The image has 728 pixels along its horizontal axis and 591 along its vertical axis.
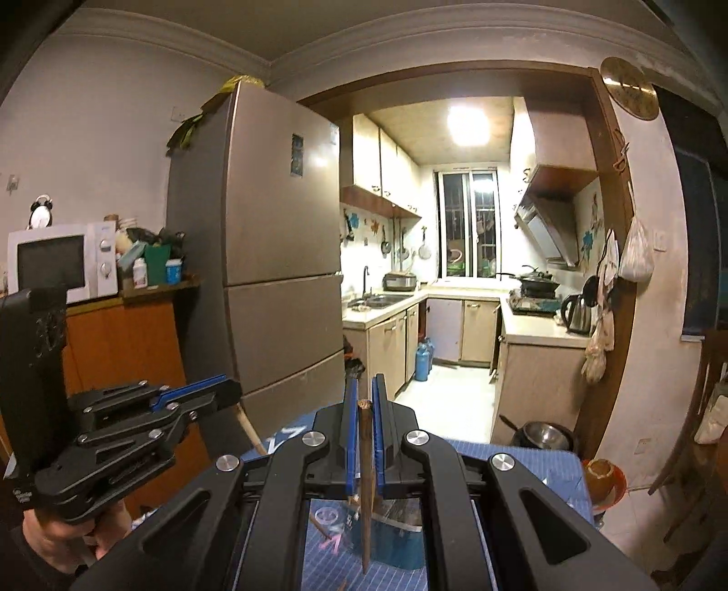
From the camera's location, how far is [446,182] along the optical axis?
10.084ft

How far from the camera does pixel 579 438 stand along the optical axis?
1.057 metres

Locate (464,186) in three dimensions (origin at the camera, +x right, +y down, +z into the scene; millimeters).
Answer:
(1226, -1491, 2995)

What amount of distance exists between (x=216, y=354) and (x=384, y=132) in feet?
7.346

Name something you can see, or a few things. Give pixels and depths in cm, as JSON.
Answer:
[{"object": "holder", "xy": [396, 541], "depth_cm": 27.3}]

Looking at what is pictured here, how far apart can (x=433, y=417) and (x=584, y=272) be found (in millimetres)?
1486

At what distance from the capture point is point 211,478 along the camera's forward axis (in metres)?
0.058

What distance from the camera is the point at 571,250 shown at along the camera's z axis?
1507 mm

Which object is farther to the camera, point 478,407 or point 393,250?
point 393,250

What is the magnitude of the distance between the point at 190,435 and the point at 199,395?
996mm

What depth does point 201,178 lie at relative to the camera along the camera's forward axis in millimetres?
787

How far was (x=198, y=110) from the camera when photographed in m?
1.009

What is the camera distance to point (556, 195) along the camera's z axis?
1498mm

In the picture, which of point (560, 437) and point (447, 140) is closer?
point (560, 437)

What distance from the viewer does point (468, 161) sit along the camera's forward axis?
2771 mm

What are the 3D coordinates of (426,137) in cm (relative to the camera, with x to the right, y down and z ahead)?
(58.8, -161.2, 221.5)

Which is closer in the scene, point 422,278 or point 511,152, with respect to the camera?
point 511,152

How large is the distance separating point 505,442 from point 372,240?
227.2 cm
